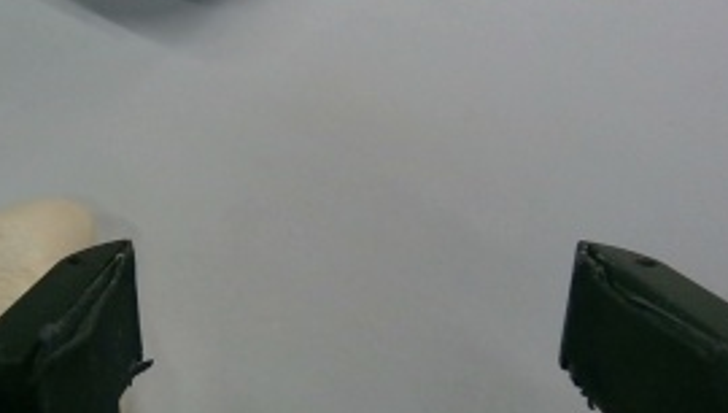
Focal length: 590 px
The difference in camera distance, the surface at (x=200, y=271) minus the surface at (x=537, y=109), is -0.063 metres.
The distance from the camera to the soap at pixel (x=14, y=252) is 0.177 metres.
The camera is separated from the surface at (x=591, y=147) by 0.268 metres.
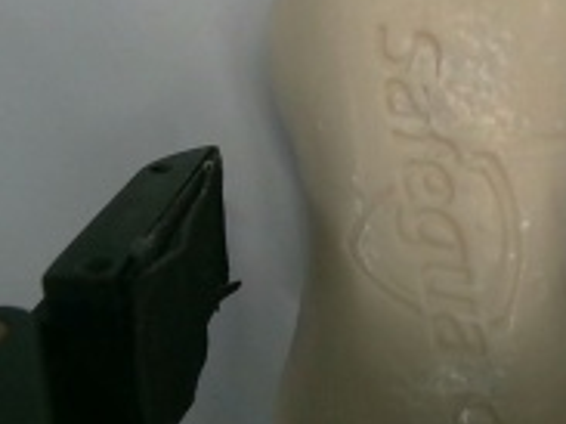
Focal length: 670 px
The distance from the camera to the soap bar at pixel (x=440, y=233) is 0.085 metres.
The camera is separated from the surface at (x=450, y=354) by 0.085 metres.
